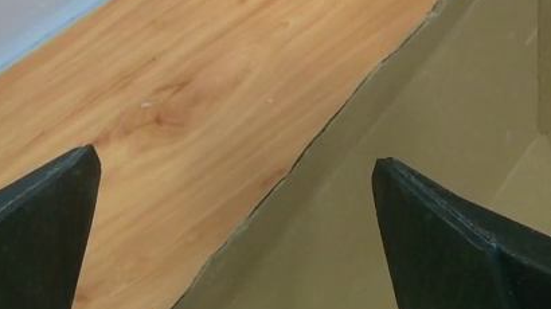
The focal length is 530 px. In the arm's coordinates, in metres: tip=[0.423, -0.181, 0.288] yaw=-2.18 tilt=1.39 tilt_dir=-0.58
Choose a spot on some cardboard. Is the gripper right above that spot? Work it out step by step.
Cardboard: pixel (518, 100)
Where the gripper would land: (310, 305)
Gap right in the picture ≈ 0.132 m
Gap up in the picture ≈ 0.090 m
Picture right, in the arm's axes = (cos(yaw), sin(yaw)) = (cos(-2.18), sin(-2.18)) = (-0.572, -0.820)
Picture up, in the arm's axes = (-sin(yaw), cos(yaw)) = (0.820, -0.572)
Move = gap right × picture right + gap up × picture up = 0.132 × (-0.572, -0.820) + 0.090 × (0.820, -0.572) = (-0.002, -0.160) m
Target = tip + move = (0.423, -0.181) + (-0.002, -0.160) = (0.421, -0.341) m
Length of the move = √((-0.002)² + (-0.160)²) = 0.160 m
Lined up (within 0.02 m)? 0.160 ≥ 0.02, so no
